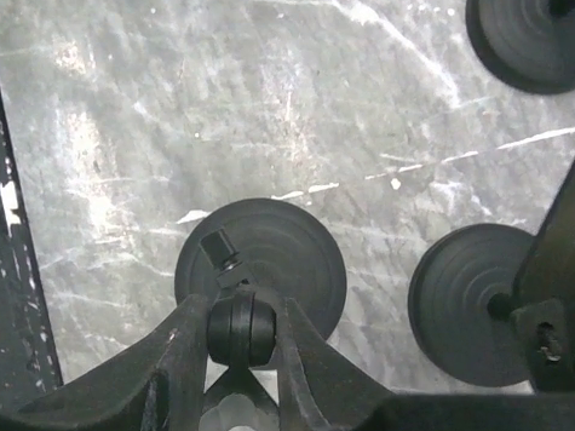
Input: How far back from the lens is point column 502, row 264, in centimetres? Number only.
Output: 35.4
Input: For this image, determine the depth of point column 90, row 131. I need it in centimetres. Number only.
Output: 36.4
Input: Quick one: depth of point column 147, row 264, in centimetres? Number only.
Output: 35.8
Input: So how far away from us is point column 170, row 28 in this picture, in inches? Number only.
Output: 14.7
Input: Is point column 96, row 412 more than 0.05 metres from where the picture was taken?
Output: Yep
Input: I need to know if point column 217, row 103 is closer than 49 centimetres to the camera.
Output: Yep
